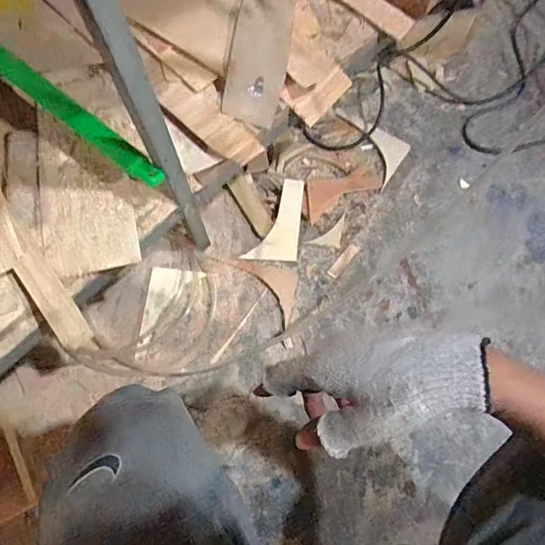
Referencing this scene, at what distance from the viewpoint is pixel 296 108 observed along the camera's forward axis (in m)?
0.60

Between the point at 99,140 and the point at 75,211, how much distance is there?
9.3 cm

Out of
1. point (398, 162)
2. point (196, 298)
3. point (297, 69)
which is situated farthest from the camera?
point (398, 162)

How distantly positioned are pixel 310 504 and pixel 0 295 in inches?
18.92

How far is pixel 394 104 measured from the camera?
837mm

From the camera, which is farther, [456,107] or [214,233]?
[456,107]

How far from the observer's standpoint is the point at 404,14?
2.110 feet

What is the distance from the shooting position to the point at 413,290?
0.71 metres

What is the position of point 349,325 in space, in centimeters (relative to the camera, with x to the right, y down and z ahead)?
(12.3, 8.4, 69.3)

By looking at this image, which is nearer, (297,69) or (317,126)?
(297,69)

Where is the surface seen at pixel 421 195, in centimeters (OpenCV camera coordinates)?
(26.4, -13.7, 77.2)

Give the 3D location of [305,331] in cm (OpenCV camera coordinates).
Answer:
(5.2, 9.3, 68.6)

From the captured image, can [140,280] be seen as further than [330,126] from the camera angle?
No

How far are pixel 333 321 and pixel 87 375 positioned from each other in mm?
389

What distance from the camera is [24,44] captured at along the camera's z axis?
59.5 centimetres

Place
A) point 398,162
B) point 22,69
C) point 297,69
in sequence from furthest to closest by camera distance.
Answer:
point 398,162 > point 297,69 > point 22,69

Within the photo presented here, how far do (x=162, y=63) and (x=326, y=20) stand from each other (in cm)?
25.1

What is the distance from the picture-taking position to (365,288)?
2.328 feet

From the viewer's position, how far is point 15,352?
52.4 cm

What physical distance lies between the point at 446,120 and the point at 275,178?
0.35m

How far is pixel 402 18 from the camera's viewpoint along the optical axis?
647mm

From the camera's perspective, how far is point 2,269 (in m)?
0.49

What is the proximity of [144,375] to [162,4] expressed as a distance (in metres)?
0.59
